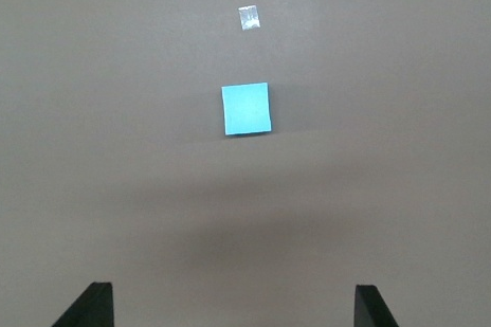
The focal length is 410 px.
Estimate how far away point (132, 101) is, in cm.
56.9
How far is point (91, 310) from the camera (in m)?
0.131
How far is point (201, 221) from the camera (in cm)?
59.5
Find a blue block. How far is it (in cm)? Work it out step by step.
Pixel: (244, 101)
Edges: (244, 85), (249, 133)
Apparent size = sqrt((249 - 244)**2 + (133 - 85)**2) = 48 px
Actual size ~ 6.6 cm
Depth = focal length * actual size / apparent size = 410 * 6.6 / 48 = 56.4 cm
